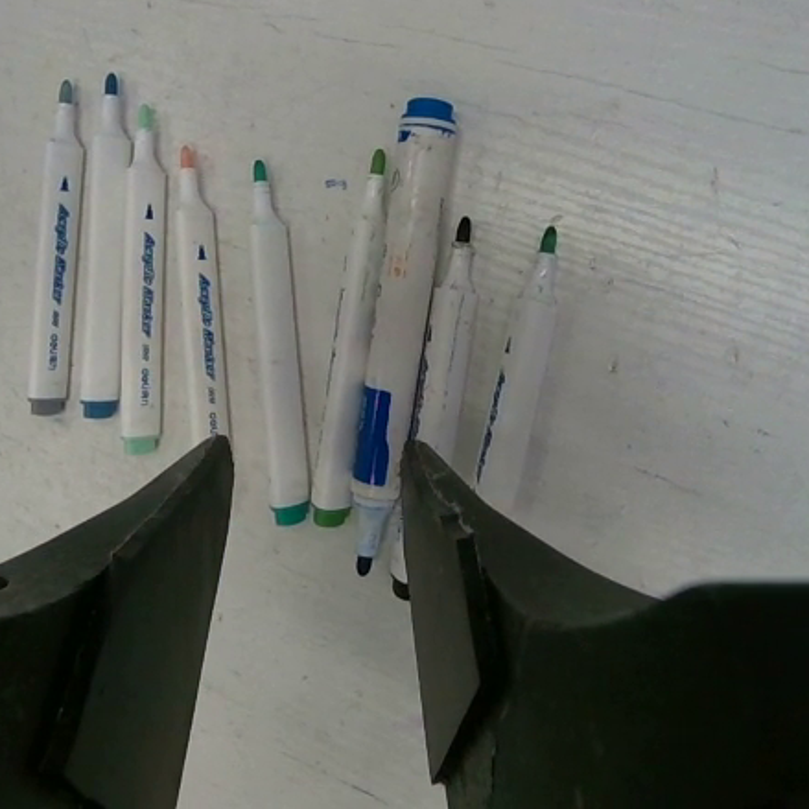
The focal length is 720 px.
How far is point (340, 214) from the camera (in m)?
0.218
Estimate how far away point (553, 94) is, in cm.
19.5
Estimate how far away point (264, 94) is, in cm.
22.1
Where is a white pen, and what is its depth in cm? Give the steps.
Location: (63, 150)
Endpoints: (46, 412), (68, 81)
Span in the image = √((68 − 46)² + (412 − 81)²) = 332 px
True span ≈ 11.1 cm
Distance = focal length × true span ÷ span in the image = 720 × 11.1 ÷ 332 = 24.1 cm
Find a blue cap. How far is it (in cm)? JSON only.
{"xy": [93, 408], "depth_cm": 24.1}
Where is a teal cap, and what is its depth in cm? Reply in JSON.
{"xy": [290, 515], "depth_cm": 22.4}
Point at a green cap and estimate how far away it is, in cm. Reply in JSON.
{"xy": [330, 518], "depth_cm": 21.9}
